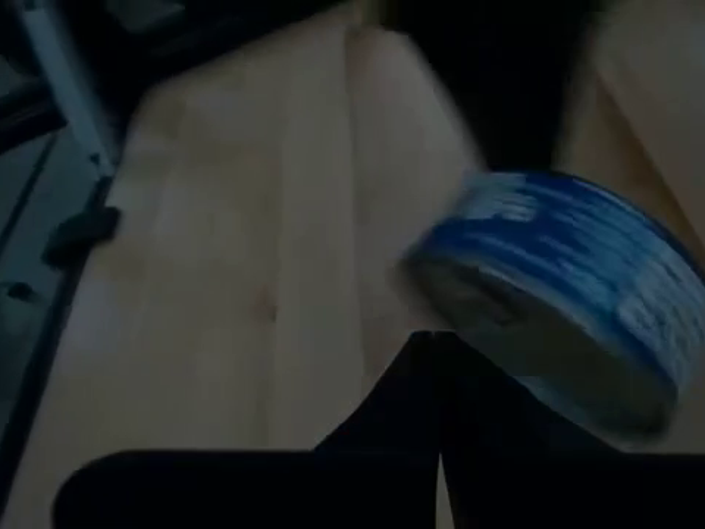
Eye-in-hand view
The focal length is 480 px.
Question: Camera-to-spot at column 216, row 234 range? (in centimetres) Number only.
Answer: 29.5

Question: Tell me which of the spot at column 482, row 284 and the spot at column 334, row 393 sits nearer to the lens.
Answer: spot at column 482, row 284

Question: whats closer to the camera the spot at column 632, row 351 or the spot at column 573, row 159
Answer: spot at column 632, row 351

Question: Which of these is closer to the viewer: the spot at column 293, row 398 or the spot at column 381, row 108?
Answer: spot at column 293, row 398

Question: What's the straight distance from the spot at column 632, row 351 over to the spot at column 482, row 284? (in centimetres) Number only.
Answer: 3.6

